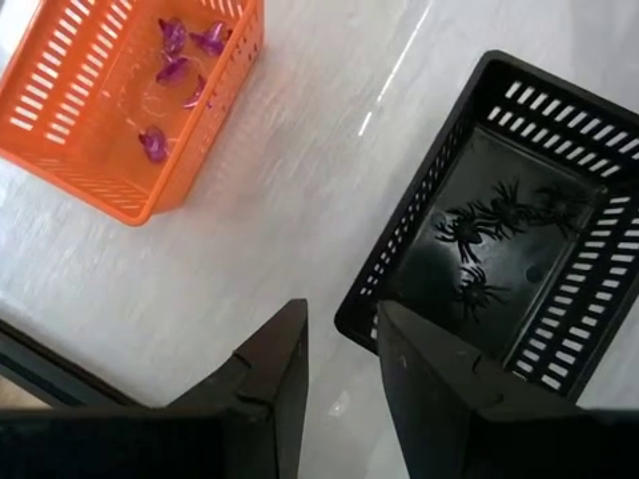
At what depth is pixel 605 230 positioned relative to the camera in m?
0.232

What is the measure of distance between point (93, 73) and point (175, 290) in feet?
0.493

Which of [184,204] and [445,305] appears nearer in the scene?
[445,305]

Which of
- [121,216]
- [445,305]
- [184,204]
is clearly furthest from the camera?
[184,204]

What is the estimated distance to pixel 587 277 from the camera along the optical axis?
225 millimetres

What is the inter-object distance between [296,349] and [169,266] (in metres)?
0.216

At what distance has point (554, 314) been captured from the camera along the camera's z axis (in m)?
0.232

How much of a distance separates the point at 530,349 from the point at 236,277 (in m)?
0.173

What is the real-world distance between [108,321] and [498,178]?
258mm

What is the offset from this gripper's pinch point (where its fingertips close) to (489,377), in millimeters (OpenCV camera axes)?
(20, 1, -42)

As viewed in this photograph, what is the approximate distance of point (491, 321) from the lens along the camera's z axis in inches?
9.81

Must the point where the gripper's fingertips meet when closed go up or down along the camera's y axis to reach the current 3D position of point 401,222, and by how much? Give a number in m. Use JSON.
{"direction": "up", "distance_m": 0.028}

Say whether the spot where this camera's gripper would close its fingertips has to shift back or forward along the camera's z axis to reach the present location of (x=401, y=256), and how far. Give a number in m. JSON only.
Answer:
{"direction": "forward", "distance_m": 0.146}

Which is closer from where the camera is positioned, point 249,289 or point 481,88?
point 481,88

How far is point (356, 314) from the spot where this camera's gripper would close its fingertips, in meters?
0.107

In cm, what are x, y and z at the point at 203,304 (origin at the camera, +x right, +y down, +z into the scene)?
(-7.4, 4.1, 27.0)

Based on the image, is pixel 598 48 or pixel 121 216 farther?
pixel 598 48

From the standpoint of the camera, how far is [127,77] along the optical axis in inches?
11.01

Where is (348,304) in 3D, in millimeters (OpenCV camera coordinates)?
(13, 31, 206)

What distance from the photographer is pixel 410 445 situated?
0.272ft

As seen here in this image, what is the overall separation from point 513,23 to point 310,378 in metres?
0.246

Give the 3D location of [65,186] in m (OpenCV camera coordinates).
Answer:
(-0.133, -0.028, 0.220)

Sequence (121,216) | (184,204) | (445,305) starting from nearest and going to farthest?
(121,216)
(445,305)
(184,204)

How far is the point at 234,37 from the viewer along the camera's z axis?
0.715ft

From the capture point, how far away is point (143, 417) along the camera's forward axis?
35mm

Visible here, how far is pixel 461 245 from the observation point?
0.254 m

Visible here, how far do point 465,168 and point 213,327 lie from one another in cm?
18.1
